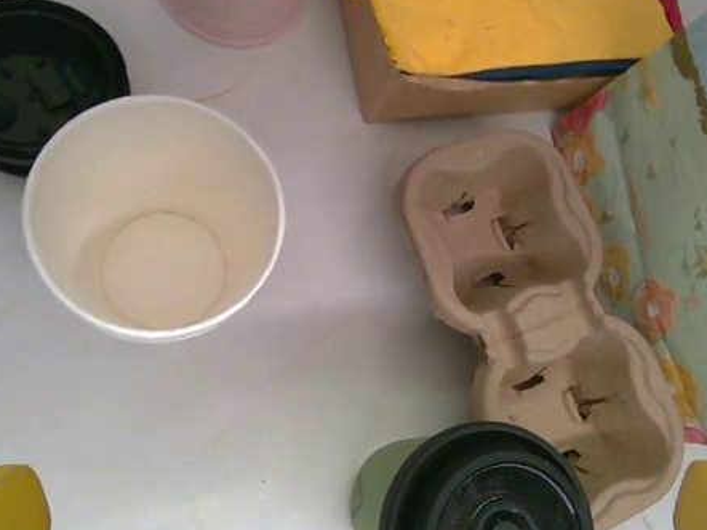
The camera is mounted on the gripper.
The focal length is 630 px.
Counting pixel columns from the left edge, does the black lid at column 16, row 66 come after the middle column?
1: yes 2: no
2
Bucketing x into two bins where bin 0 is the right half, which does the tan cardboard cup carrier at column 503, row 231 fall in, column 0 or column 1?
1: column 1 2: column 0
2
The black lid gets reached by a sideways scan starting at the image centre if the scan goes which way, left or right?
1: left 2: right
1
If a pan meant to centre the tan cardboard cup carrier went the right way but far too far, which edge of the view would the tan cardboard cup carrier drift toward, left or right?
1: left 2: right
1
